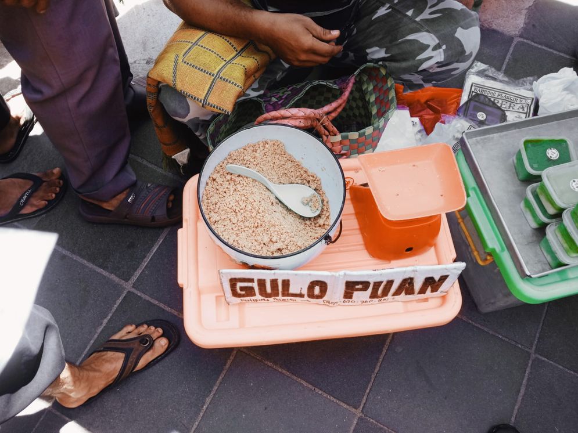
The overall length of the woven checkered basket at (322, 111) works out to 35.1 cm.
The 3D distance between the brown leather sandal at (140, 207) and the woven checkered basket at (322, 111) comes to 46.8 cm.
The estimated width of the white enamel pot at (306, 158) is 23.9 cm.
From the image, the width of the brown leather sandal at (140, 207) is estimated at 9.5 cm.
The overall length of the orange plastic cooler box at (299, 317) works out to 46.4 cm.
